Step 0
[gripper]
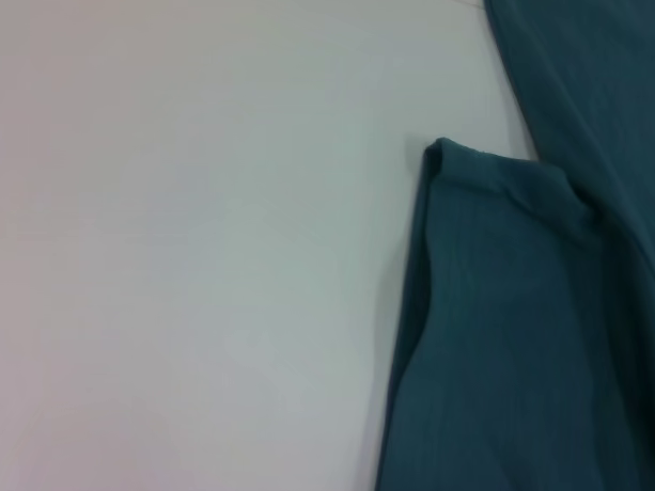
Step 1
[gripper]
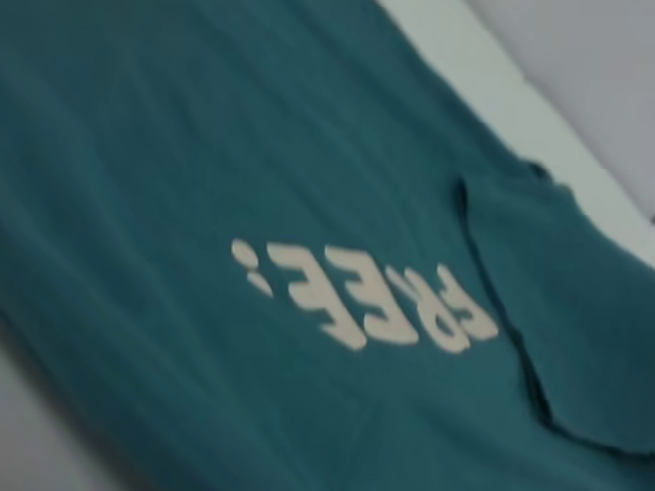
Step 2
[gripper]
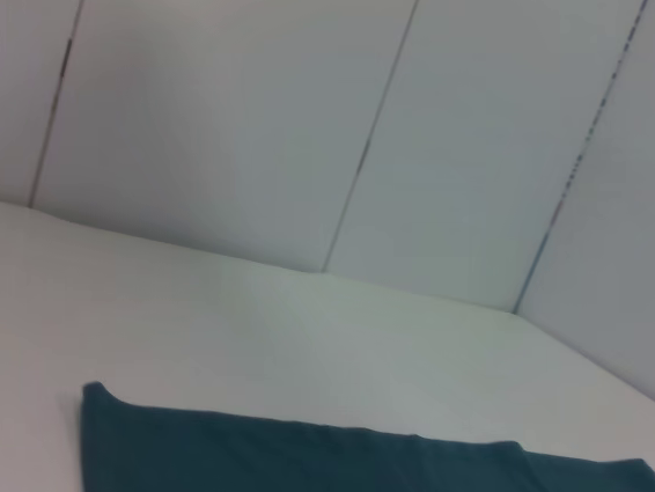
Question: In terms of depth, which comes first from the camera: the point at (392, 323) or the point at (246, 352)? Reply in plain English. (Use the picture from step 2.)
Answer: It's the point at (246, 352).

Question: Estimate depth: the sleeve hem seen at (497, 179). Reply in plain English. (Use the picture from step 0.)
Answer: 0.283m from the camera.

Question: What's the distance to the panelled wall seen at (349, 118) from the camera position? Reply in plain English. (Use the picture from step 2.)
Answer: I'd estimate 0.947m.

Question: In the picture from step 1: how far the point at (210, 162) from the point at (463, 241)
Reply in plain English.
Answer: approx 0.184m

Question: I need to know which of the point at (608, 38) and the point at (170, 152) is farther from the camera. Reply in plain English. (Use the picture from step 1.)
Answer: Probably the point at (608, 38).

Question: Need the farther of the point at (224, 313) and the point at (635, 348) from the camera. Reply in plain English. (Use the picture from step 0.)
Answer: Farther: the point at (635, 348)

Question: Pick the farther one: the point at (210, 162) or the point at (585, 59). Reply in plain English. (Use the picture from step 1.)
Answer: The point at (585, 59) is more distant.

